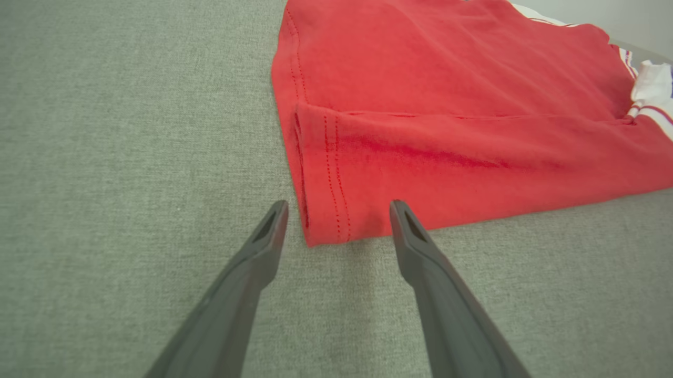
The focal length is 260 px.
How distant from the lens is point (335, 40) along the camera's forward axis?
0.540 feet

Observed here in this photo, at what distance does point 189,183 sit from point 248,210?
31mm

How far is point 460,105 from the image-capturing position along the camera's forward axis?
0.562ft

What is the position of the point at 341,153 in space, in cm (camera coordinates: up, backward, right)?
(1.5, -13.3, 0.4)

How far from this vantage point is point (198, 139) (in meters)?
0.13

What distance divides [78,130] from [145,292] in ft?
0.30

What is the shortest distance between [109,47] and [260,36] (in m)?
0.09

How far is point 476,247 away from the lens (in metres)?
0.13

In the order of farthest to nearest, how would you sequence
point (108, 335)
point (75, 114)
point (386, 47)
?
point (386, 47)
point (75, 114)
point (108, 335)

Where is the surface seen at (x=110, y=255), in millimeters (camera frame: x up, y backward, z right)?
(-31, -103, -92)

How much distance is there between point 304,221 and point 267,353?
5.5 cm

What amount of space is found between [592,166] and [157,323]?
265 mm

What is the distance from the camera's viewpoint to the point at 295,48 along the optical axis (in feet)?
0.53

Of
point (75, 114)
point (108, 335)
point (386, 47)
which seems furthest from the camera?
point (386, 47)

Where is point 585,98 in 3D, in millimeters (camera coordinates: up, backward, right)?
(70, -204, 212)

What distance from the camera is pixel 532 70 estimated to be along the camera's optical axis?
8.47 inches

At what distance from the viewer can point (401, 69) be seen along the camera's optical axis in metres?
0.17

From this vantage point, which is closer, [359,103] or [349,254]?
[349,254]

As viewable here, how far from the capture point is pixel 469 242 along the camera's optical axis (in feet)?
0.43

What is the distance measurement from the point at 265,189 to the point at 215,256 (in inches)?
1.44

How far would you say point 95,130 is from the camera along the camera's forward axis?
0.12 meters

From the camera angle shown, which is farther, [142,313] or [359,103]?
[359,103]

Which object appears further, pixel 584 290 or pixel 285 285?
pixel 584 290
